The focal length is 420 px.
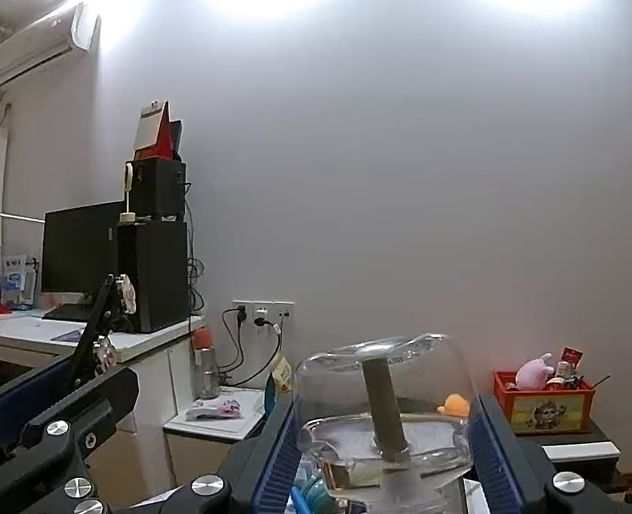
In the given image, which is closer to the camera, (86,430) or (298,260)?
(86,430)

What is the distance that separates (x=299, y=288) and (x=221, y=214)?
0.42 m

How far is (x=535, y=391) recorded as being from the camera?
1.15 metres

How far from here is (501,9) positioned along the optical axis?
131.6cm

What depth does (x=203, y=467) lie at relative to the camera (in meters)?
1.21

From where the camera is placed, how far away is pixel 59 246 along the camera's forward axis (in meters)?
1.59

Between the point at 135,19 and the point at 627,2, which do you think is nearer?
the point at 627,2

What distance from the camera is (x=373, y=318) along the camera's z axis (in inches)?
57.28

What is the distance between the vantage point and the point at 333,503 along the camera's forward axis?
39.5cm

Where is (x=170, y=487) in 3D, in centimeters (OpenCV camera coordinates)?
(-53.0, 75.8, 122.2)

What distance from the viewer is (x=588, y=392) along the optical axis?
3.562 ft

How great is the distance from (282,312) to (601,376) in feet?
4.05

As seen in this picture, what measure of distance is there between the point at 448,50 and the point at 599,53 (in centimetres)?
61.7

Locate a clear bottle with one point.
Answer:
[386,419]

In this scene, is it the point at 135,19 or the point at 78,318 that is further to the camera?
the point at 135,19

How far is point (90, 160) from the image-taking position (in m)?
1.75

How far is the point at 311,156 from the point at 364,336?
67.0 cm

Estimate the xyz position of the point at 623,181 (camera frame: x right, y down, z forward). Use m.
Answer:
(1.113, -0.315, 1.231)
